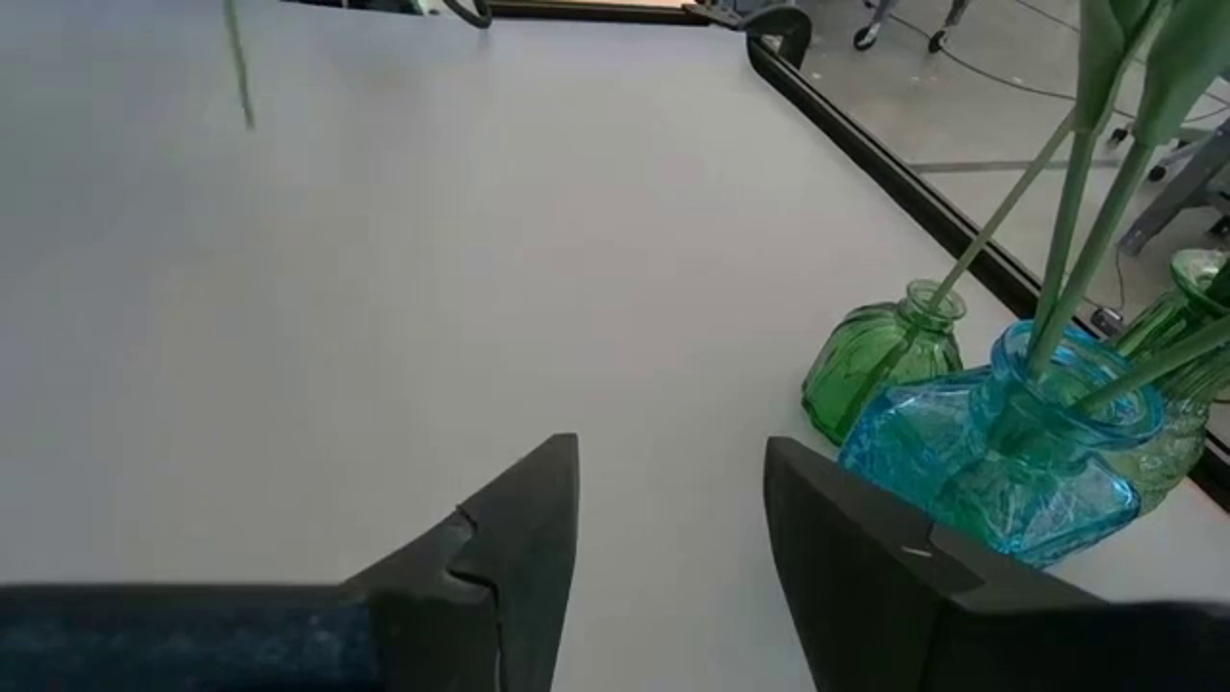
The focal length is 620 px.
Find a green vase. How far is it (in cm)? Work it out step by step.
Pixel: (890, 346)
Opposite edges: (803, 404), (963, 305)
Apparent size = √((963 - 803)² + (404 - 305)²) = 188 px
Real size ≈ 8.7 cm
Depth = focal length · real size / apparent size = 620 · 8.7 / 188 = 28.7 cm
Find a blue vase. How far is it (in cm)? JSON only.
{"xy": [971, 441], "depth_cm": 19.1}
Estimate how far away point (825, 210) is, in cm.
46.4
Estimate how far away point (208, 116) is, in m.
0.409
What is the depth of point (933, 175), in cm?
258.6
